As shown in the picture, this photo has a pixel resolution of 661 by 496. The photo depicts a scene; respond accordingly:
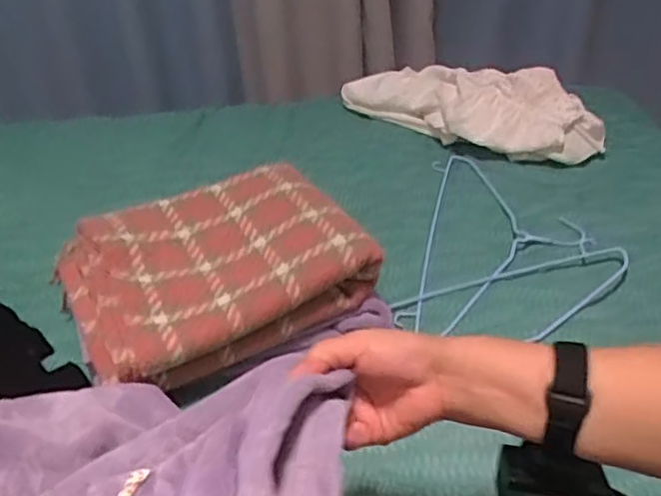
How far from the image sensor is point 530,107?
3.382ft

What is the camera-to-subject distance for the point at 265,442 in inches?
13.37

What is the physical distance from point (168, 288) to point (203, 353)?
9.0 centimetres

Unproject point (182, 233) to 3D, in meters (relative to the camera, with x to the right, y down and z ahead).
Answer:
(-0.178, -0.017, 0.768)

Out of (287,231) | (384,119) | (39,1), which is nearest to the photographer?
(287,231)

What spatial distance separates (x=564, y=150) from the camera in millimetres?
1028

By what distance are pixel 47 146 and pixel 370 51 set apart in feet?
2.97

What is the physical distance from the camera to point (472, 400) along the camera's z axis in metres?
0.42

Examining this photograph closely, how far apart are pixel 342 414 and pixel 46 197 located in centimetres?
80.8

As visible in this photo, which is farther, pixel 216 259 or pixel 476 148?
pixel 476 148

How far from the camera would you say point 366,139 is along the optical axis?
116.2 centimetres

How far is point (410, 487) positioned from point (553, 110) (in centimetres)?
68.3

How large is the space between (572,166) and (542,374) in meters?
0.71

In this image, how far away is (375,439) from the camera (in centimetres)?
44.1

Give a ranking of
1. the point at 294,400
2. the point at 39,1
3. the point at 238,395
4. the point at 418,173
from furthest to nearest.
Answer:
the point at 39,1
the point at 418,173
the point at 238,395
the point at 294,400

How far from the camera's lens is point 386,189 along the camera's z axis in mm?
1026

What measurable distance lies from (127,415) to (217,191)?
330mm

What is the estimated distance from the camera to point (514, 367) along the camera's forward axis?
417 millimetres

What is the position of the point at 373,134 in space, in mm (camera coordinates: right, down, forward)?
(80, -208, 1169)

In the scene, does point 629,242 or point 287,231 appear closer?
point 287,231

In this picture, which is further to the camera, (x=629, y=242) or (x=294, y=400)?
(x=629, y=242)

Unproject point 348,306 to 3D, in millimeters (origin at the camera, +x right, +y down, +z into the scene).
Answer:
(21, 65, 715)

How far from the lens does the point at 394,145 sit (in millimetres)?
1121
